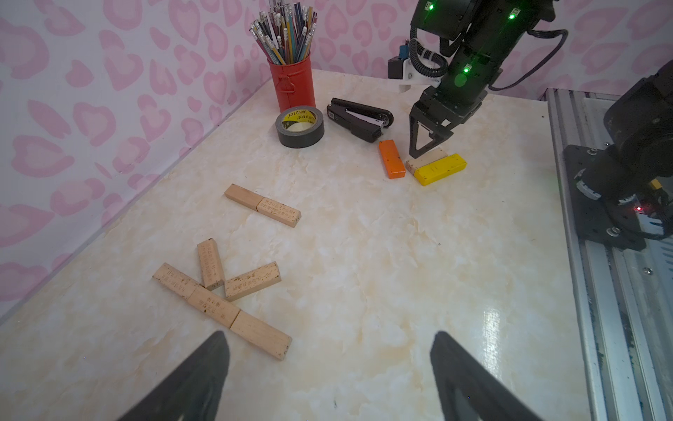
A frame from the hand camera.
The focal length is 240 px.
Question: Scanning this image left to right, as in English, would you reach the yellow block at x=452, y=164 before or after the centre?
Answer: after

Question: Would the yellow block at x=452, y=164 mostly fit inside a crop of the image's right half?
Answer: yes

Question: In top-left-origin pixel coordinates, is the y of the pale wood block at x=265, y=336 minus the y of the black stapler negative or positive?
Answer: positive

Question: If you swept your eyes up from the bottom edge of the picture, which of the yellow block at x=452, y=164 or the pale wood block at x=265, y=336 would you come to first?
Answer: the pale wood block

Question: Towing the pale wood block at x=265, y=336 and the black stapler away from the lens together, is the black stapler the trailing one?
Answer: no

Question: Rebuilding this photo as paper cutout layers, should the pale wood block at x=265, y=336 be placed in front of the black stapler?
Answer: yes

